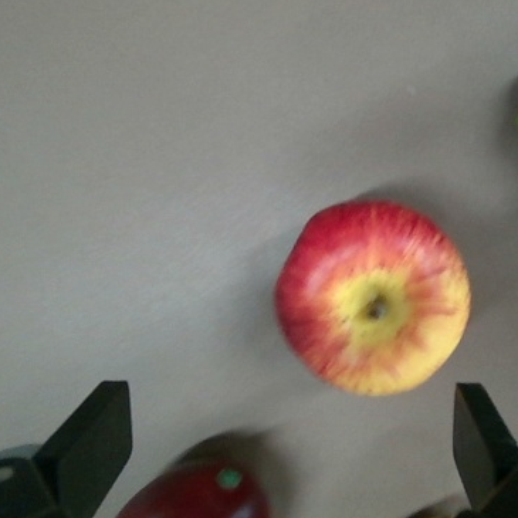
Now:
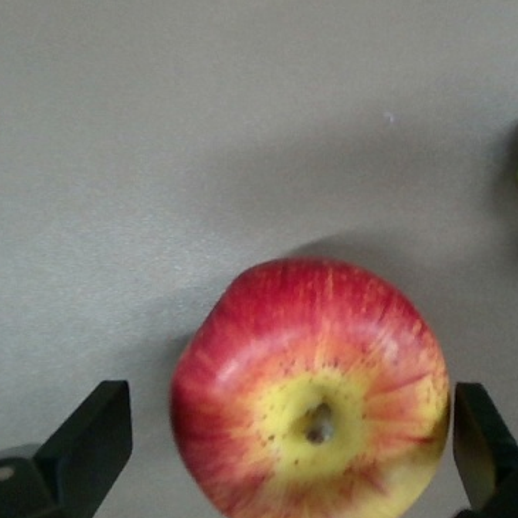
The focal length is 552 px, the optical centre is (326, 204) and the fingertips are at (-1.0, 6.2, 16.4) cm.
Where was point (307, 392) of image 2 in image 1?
[367, 288]
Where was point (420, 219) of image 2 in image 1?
[445, 165]
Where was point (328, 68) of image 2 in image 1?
[360, 59]
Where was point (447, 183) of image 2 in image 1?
[463, 135]
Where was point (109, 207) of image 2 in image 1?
[211, 184]
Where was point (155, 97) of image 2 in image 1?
[233, 99]
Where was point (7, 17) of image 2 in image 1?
[119, 56]
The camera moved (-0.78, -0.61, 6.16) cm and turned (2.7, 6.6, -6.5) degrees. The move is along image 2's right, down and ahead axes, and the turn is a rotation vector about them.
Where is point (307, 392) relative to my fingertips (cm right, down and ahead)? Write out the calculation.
In image 1: (367, 288)
Lens distortion: small
With the camera's turn undone = (367, 288) rotated by (-2.7, -6.6, 6.5) degrees = (292, 315)
Parallax in y = 315 - 392 = -77 px
Pixels from centre = 315 - 204 = 111 px
Depth = (focal length * move down - pixels from centre * move ahead) / parallax = (552 * (-0.61) - 111 * 6.16) / (-77) = (-336.72 - 683.76) / (-77) = -1020.48 / (-77) = 13.3 cm
Right of the camera = (x - centre x) * depth / focal length = (307 - 326) * 13.3 / 552 = -0.5 cm
Down from the camera = (y - centre y) * depth / focal length = (392 - 204) * 13.3 / 552 = 4.5 cm
Offset = (right, down, depth) - fingertips = (-0.5, 4.5, 13.3) - (-1.0, 6.2, 16.4) = (0.5, -1.7, -3.1) cm
Between the fingers? no
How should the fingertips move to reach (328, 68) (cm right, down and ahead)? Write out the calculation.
In image 1: (360, 59)
Lens distortion: small
With the camera's turn undone = (360, 59) rotated by (-2.7, -6.6, 6.5) degrees = (311, 88)
Parallax in y = 88 - 68 = 20 px
Pixels from centre = 88 - 204 = -116 px
Depth = (focal length * move down - pixels from centre * move ahead) / parallax = (552 * (-0.61) - (-116) * 6.16) / 20 = (-336.72 - (-714.56)) / 20 = 377.84 / 20 = 18.9 cm
Right of the camera = (x - centre x) * depth / focal length = (328 - 326) * 18.9 / 552 = 0.1 cm
Down from the camera = (y - centre y) * depth / focal length = (68 - 204) * 18.9 / 552 = -4.7 cm
Offset = (right, down, depth) - fingertips = (0.1, -4.7, 18.9) - (-1.0, 6.2, 16.4) = (1.1, -10.9, 2.5) cm
Between the fingers? no
